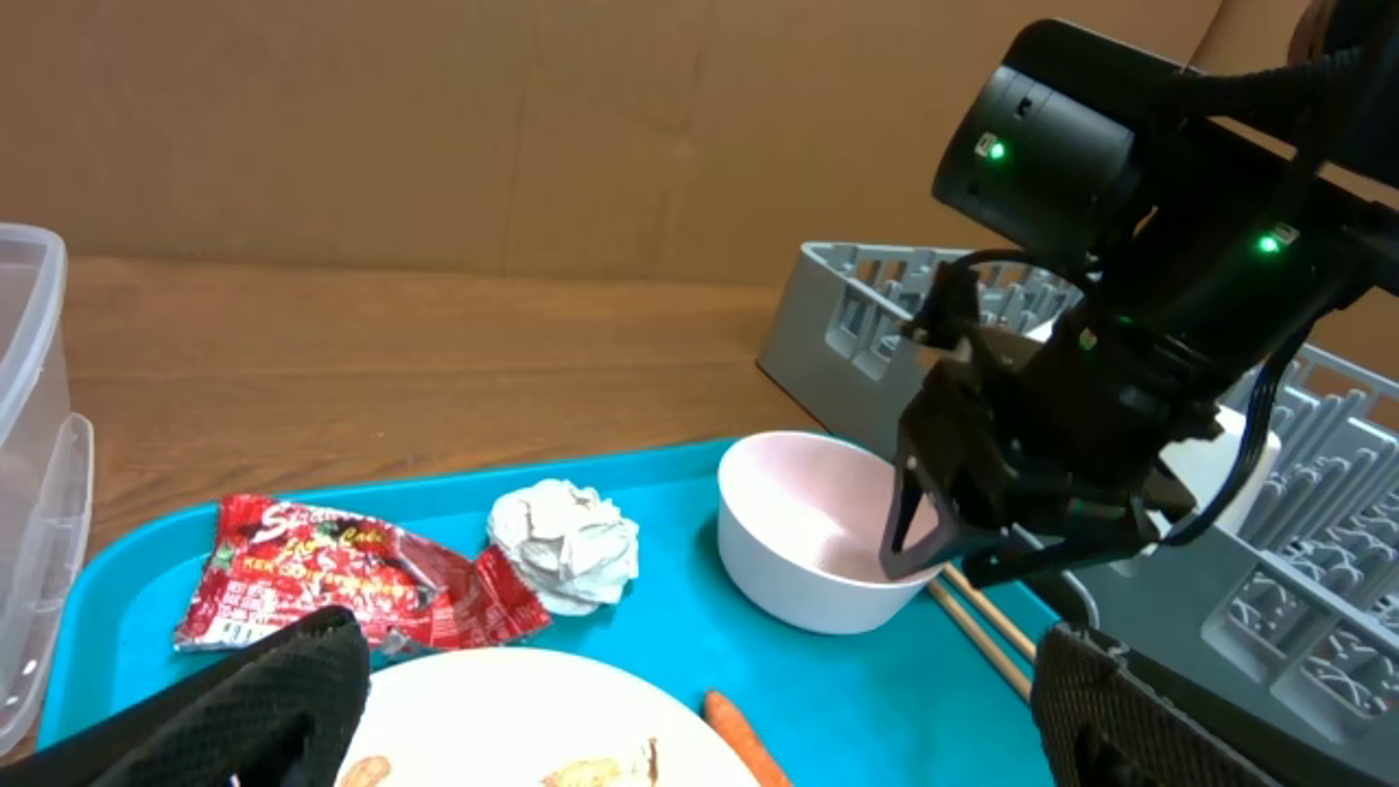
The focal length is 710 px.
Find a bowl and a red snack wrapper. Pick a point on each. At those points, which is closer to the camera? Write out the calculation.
Bowl: at (803, 484), depth ≈ 39.8 cm
Red snack wrapper: at (302, 558), depth ≈ 27.8 cm
Depths: 27.8 < 39.8
Closer to the camera: red snack wrapper
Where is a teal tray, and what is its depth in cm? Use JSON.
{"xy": [886, 709], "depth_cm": 31.1}
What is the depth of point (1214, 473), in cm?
35.2
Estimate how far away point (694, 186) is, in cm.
66.0
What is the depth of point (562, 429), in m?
0.443
